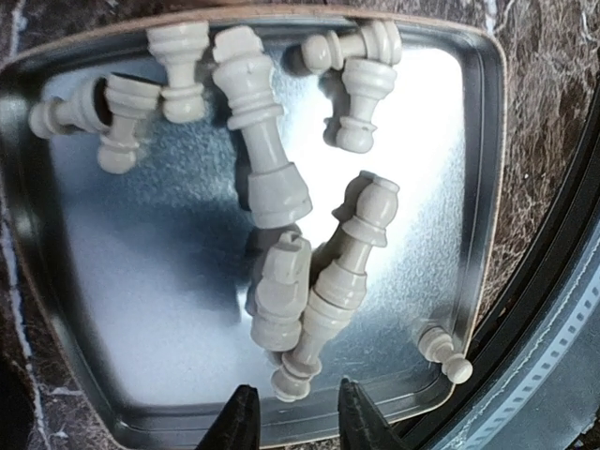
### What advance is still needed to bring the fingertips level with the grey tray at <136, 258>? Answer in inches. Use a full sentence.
Depth-wise, along the approach, the grey tray at <136, 258> lies in front of the fingers by 1 in.

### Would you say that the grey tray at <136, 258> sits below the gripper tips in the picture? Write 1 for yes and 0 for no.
0.

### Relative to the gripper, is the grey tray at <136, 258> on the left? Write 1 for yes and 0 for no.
1

